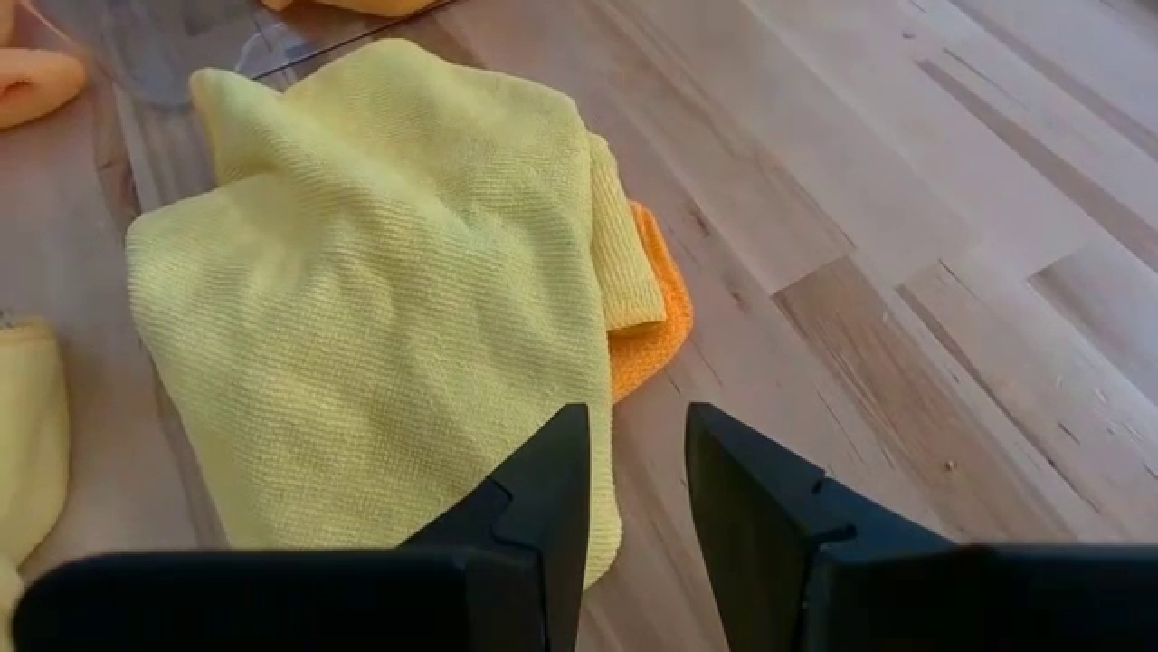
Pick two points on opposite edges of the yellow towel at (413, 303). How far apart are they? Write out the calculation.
Real size ≈ 15.8 cm
Edges: (131, 274), (606, 323)
Size in the image = √((606 − 131)² + (323 − 274)²) = 478 px
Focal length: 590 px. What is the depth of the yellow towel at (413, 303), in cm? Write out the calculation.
Depth = focal length × real size / size in the image = 590 × 15.8 / 478 = 19.5 cm
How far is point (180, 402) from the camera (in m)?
0.179
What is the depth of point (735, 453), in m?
0.082
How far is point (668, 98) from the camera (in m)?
0.283
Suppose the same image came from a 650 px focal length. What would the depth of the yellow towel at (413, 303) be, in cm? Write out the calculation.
Depth = focal length × real size / size in the image = 650 × 15.8 / 478 = 21.5 cm
